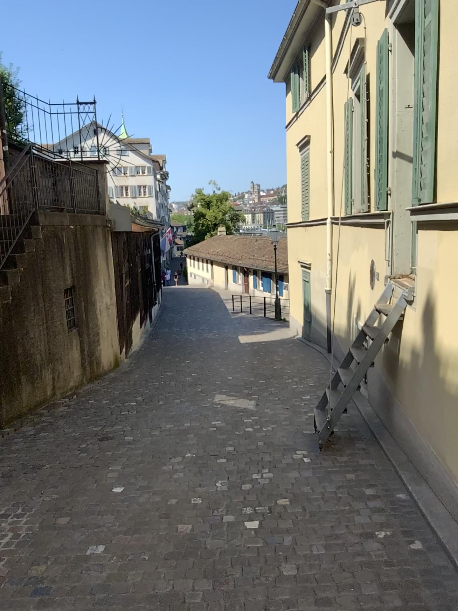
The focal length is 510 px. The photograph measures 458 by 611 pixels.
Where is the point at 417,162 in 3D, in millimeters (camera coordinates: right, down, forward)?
(1299, -979, 3525)

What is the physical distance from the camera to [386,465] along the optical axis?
3980 millimetres

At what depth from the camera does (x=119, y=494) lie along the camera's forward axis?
376 centimetres

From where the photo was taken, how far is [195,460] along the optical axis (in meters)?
4.38

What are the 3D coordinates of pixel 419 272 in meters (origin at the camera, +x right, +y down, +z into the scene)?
(1.39, -0.23, 3.74)

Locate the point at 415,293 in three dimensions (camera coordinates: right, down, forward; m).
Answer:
(1.38, -0.08, 3.78)

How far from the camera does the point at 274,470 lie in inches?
159

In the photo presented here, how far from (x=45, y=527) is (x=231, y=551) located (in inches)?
50.6

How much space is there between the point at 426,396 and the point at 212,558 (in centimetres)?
180

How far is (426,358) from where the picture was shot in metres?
3.52

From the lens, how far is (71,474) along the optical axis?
13.9 feet

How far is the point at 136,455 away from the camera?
4.60m

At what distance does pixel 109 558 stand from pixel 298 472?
166cm

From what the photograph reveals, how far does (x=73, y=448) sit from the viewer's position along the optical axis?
16.3 ft

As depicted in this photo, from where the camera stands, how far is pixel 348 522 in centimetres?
308

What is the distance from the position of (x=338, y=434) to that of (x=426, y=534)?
191 centimetres
